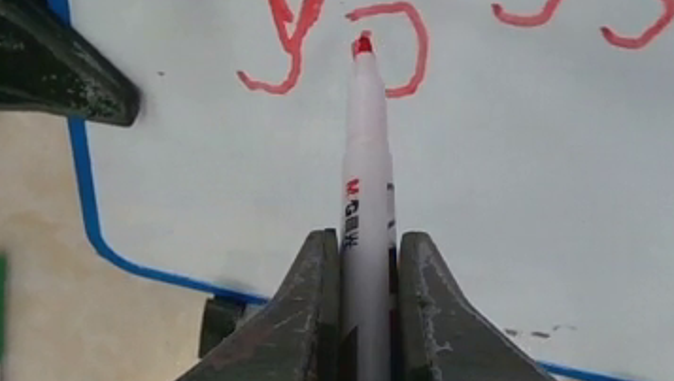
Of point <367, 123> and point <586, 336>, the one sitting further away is point <586, 336>.
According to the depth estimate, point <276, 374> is 0.08 metres from the camera.
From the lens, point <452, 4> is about 0.20 metres away.
